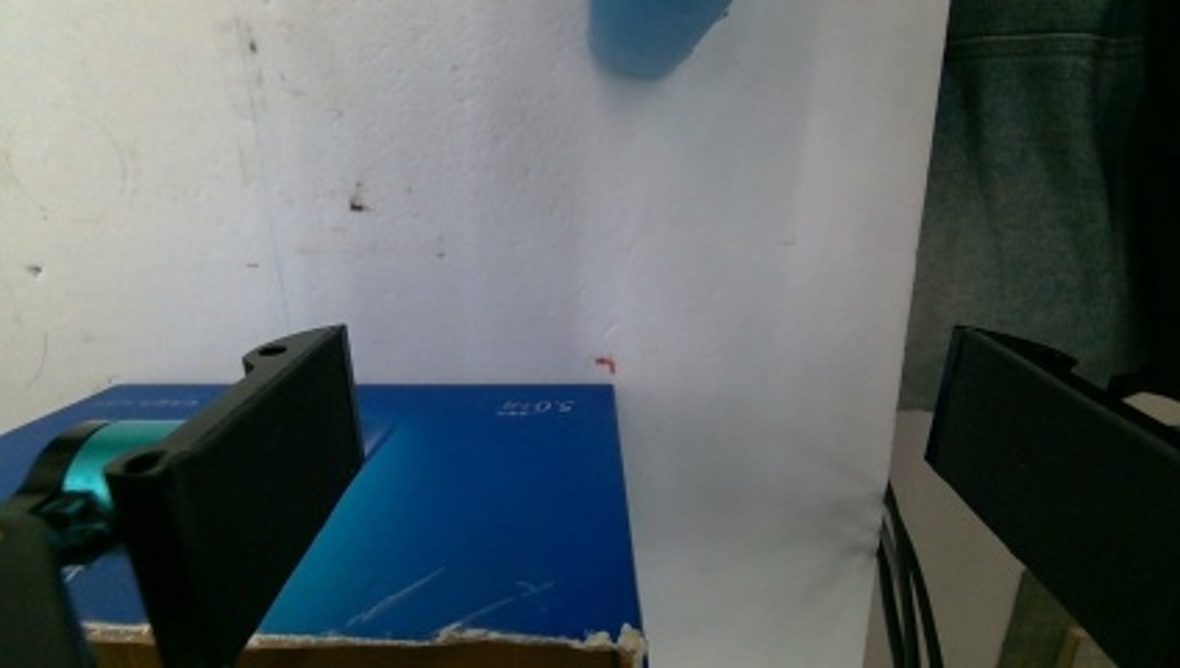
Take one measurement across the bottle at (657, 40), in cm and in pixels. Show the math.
Actual size ≈ 4.7 cm
Edges: (588, 40), (699, 40)
Size in the image = 699 - 588 = 111 px
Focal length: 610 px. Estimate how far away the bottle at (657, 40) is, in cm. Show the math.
Distance = focal length * actual size / size in the image = 610 * 4.7 / 111 = 25.8 cm
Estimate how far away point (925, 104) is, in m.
0.260
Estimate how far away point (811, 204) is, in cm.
27.2
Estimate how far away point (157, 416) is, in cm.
25.4
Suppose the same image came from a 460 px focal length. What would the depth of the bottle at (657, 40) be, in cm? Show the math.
Distance = focal length * actual size / size in the image = 460 * 4.7 / 111 = 19.5 cm
